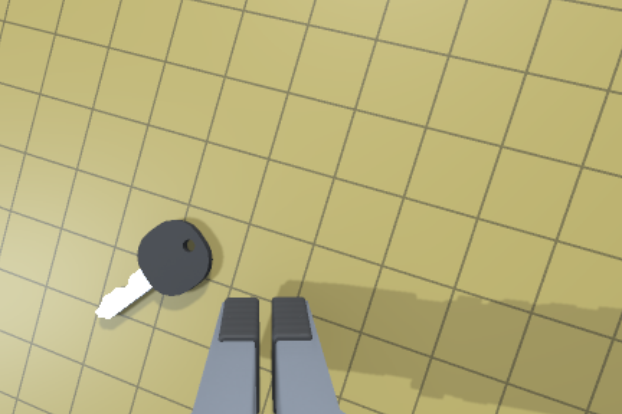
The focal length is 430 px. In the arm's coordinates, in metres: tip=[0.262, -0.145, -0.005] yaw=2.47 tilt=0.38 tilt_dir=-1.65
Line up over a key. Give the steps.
Key: pixel (163, 266)
Spot straight below the gripper: (271, 325)
Gap right in the picture ≈ -0.034 m
Gap up in the picture ≈ 0.018 m
Picture right, in the arm's axes = (cos(yaw), sin(yaw)) = (cos(2.47), sin(2.47)) = (-0.783, 0.622)
Picture up, in the arm's axes = (-sin(yaw), cos(yaw)) = (-0.622, -0.783)
Move = gap right × picture right + gap up × picture up = -0.034 × (-0.783, 0.622) + 0.018 × (-0.622, -0.783) = (0.015, -0.035) m
Target = tip + move = (0.262, -0.145) + (0.015, -0.035) = (0.277, -0.180) m
Distance to move = √(0.015² + (-0.035)²) = 0.038 m
Lined up before moving (within 0.02 m)? 0.038 ≥ 0.02, so no
